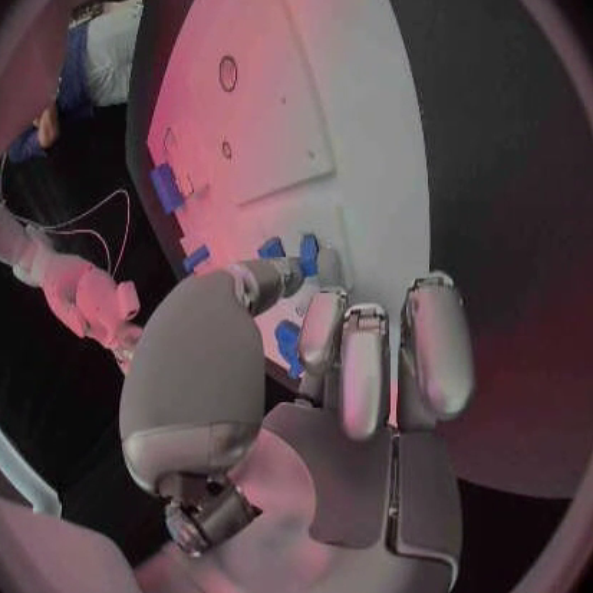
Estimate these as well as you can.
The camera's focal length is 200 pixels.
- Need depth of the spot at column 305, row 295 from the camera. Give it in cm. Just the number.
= 18.0
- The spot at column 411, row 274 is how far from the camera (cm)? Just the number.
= 10.9
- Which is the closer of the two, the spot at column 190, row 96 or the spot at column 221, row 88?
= spot at column 221, row 88
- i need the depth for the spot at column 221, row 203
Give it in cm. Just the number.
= 19.0
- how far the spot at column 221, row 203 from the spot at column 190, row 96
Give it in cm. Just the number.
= 9.6
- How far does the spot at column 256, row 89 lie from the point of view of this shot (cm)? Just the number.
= 9.6
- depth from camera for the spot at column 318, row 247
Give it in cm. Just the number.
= 13.5
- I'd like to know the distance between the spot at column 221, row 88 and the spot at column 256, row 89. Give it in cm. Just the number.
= 3.9
